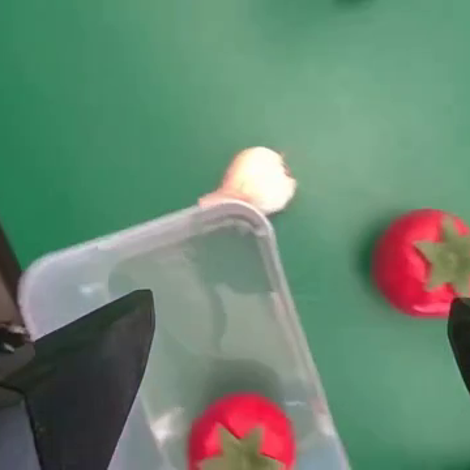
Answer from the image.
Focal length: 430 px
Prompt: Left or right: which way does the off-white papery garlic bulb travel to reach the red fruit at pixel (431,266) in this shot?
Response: right

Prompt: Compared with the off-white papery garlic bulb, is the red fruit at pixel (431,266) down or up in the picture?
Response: down

